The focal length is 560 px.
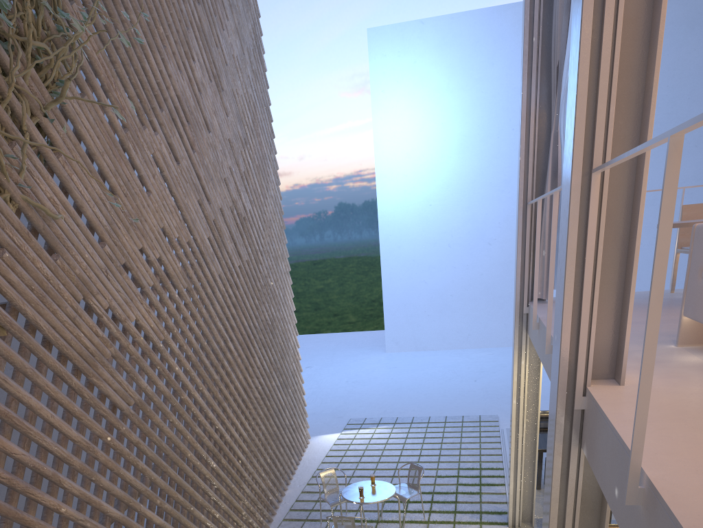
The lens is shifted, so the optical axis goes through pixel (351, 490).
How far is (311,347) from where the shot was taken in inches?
422

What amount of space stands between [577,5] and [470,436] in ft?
13.9

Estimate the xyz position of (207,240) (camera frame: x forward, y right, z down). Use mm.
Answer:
(2964, -755, -1312)

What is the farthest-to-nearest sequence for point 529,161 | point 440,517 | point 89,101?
point 440,517
point 529,161
point 89,101

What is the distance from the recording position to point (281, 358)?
4621 millimetres

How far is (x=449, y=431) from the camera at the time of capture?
552 centimetres

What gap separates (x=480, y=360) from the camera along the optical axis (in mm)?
8389

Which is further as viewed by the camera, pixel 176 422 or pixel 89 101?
pixel 176 422

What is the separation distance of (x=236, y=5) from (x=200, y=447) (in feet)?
10.1

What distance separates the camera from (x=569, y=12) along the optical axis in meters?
2.44

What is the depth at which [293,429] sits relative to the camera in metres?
4.93

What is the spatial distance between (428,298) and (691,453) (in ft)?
28.4

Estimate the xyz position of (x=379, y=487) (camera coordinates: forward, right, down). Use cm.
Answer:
(363, 18, -3)

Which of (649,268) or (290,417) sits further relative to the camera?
(649,268)

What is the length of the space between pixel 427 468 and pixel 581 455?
10.5 feet

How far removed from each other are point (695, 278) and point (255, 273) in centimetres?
299

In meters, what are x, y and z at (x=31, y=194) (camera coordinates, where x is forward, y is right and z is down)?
(1.58, -0.90, -0.83)

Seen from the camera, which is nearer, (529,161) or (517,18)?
(529,161)

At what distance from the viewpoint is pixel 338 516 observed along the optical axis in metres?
3.20

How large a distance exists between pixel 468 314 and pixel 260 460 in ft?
20.9

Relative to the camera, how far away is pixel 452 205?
27.8ft

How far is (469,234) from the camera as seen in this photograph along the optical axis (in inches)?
338

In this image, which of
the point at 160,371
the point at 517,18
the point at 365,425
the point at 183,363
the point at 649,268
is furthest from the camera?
the point at 649,268
